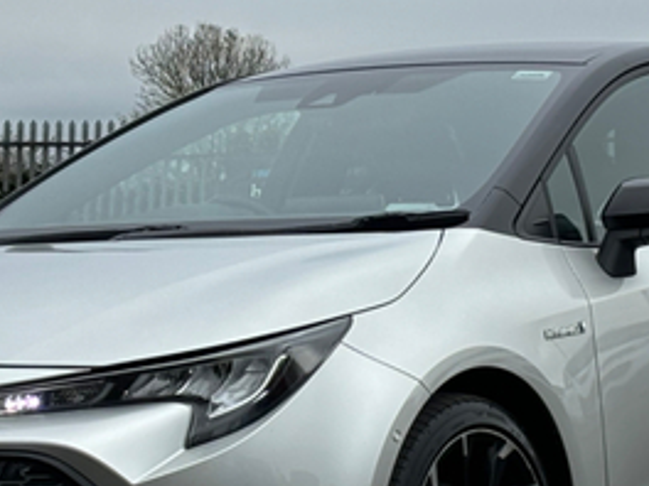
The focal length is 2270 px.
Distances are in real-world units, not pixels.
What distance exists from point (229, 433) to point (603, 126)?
1.68 metres

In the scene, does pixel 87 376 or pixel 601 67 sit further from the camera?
pixel 601 67

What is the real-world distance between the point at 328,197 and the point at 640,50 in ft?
3.47

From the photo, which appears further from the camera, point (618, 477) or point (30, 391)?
point (618, 477)

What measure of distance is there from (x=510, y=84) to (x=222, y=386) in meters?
1.61

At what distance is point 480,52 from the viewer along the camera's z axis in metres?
6.03

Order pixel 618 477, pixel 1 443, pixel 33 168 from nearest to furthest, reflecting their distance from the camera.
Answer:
pixel 1 443 < pixel 618 477 < pixel 33 168

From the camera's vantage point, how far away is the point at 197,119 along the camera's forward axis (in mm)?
6171

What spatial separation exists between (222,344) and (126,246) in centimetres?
83

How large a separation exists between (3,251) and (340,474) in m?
1.29

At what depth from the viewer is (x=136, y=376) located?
4.36m

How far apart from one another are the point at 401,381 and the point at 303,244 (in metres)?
0.52

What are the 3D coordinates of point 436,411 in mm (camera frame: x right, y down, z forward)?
(231, 347, 4687)

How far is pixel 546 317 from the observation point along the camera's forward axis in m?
5.02

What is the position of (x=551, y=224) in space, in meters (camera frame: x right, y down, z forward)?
(0.53, -0.04, 5.25)

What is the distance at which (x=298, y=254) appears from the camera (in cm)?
484

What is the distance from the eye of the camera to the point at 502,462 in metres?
4.86

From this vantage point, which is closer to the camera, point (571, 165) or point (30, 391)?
point (30, 391)

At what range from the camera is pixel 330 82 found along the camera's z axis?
19.9 feet

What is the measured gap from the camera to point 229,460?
4.31 metres

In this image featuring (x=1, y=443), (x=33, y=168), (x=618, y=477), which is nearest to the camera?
(x=1, y=443)

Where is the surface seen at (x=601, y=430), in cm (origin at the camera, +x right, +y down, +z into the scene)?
(63, 43, 513)

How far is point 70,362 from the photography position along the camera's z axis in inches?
172
